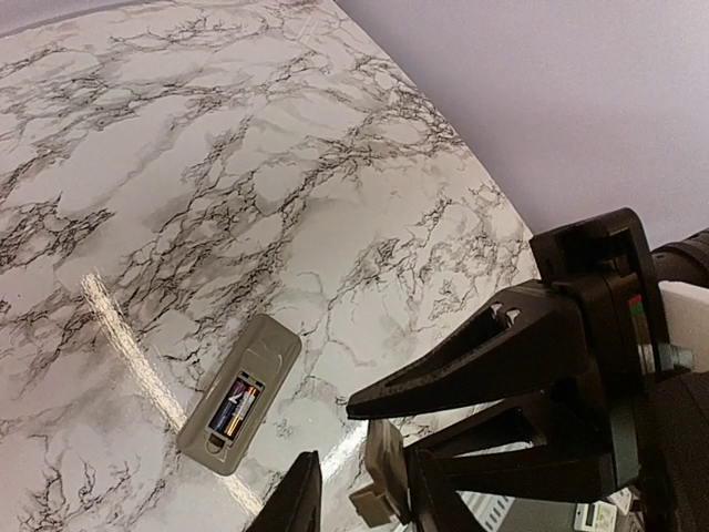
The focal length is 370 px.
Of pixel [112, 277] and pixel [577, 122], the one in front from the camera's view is pixel [112, 277].
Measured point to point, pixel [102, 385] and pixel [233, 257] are 15.9cm apart.
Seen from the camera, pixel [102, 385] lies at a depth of 22.5cm.
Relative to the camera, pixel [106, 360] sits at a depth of 23.3cm.
